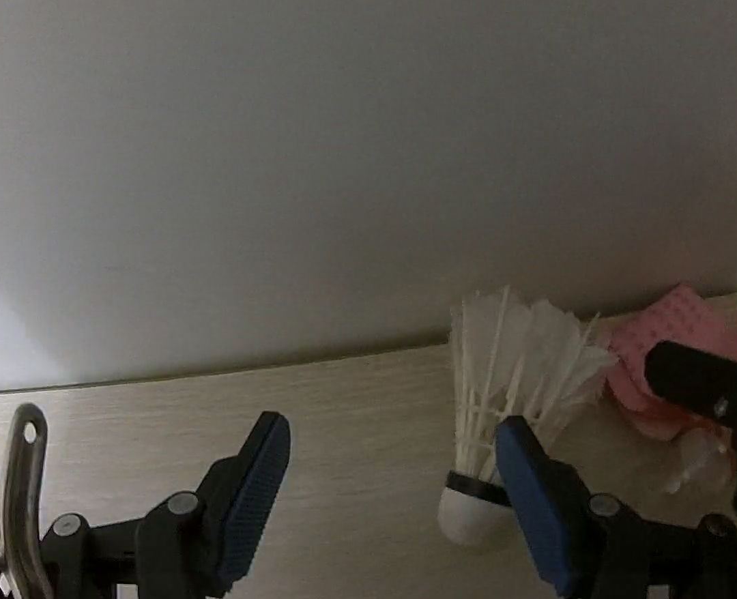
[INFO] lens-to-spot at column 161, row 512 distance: 2.7 in
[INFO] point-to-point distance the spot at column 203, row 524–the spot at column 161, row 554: 0.5 in
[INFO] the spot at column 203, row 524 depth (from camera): 2.7 in
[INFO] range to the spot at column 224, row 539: 2.6 in
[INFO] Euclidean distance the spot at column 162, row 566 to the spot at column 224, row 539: 0.6 in
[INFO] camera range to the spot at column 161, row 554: 2.2 in
